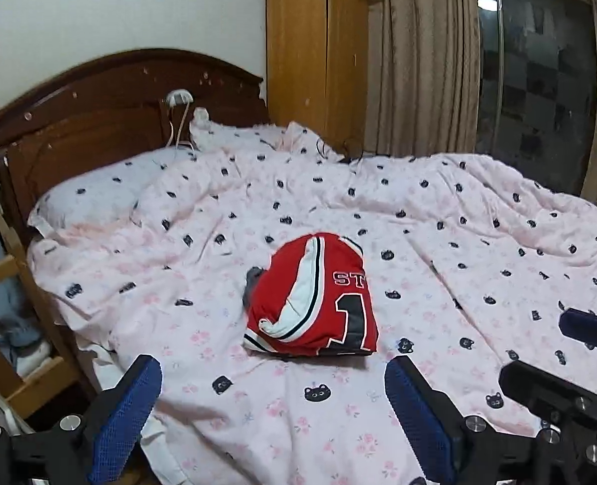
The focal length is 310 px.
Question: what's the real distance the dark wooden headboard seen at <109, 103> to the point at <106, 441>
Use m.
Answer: 1.25 meters

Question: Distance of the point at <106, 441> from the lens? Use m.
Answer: 0.06 meters

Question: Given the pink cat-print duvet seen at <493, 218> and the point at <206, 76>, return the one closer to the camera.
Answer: the pink cat-print duvet seen at <493, 218>

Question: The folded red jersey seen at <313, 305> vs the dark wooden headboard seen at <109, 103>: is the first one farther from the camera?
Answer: no

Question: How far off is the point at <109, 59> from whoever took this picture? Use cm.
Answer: 86 centimeters

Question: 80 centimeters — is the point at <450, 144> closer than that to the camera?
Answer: no

